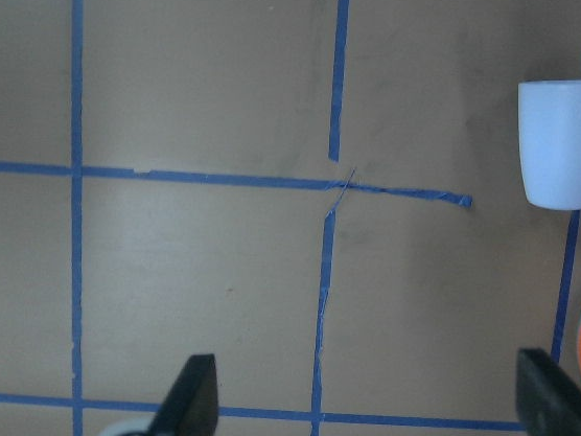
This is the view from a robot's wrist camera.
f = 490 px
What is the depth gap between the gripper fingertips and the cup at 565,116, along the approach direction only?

9.6 in

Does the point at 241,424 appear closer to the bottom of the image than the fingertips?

yes

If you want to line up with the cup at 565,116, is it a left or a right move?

right

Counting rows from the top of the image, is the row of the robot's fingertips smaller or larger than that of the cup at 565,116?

larger

